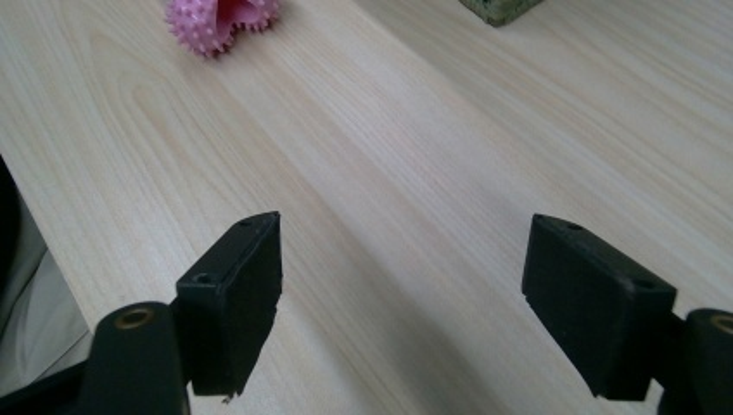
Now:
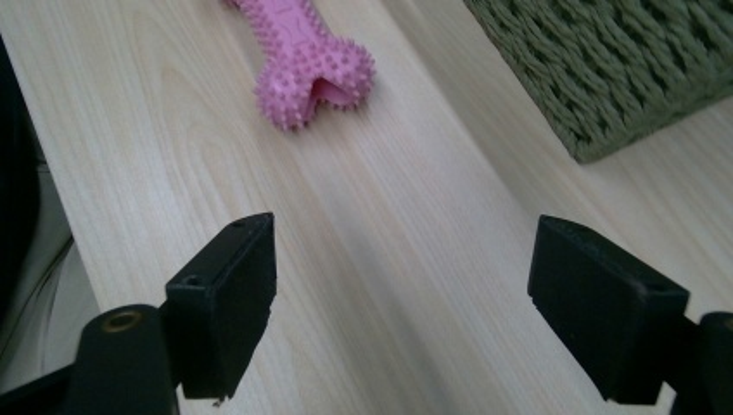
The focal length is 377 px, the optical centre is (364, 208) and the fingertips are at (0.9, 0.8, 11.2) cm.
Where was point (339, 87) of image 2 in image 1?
[249, 2]
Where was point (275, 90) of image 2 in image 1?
[181, 9]
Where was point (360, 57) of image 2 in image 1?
out of view
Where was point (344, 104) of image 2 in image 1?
[259, 22]
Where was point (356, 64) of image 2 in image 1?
out of view
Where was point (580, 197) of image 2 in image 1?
[511, 61]
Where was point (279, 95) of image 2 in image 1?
[185, 13]
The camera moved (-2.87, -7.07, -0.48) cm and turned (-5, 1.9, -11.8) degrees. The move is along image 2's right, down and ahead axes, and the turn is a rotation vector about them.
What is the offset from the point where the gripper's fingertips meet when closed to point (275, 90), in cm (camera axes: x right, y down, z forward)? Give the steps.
In image 1: (181, 9)
Lens distortion: small
Without the rotation = (181, 9) rotated by (5, -1.9, 11.8) degrees = (206, -77)
Shift in y = -77 − 90 = -167 px
Pixels from centre = -77 − 208 = -285 px
Depth = (focal length × move down − pixels from centre × move ahead) ÷ shift = (377 × (-7.07) − (-285) × (-0.48)) ÷ (-167) = (-2665.39 − 136.8) ÷ (-167) = -2802.19 ÷ (-167) = 16.8 cm
Right of the camera = (x − centre x) × depth ÷ focal length = (275 − 364) × 16.8 ÷ 377 = -4.0 cm
Down from the camera = (y − centre y) × depth ÷ focal length = (90 − 208) × 16.8 ÷ 377 = -5.3 cm
From the fingertips = (right, down, depth) − fingertips = (-4.0, -5.3, 16.8) − (0.9, 0.8, 11.2) = (-4.9, -6.1, 5.6) cm
Between the fingers? no
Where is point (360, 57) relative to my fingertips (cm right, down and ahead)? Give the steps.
In image 1: out of view, so can't triangulate
Depth ≈ 17.3 cm
Right of the camera = (x − centre x) × depth ÷ focal length = (360 − 364) × 17.3 ÷ 377 = -0.2 cm
Down from the camera = (y − centre y) × depth ÷ focal length = (57 − 208) × 17.3 ÷ 377 = -6.9 cm
From the fingertips = (right, down, depth) − fingertips = (-0.2, -6.9, 17.3) − (0.9, 0.8, 11.2) = (-1.1, -7.7, 6.1) cm
Between the fingers? no
